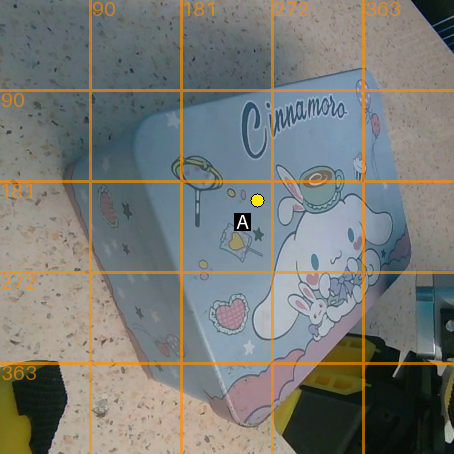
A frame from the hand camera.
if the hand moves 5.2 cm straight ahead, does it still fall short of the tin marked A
yes
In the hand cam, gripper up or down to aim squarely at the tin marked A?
Up, toward the tin marked A.
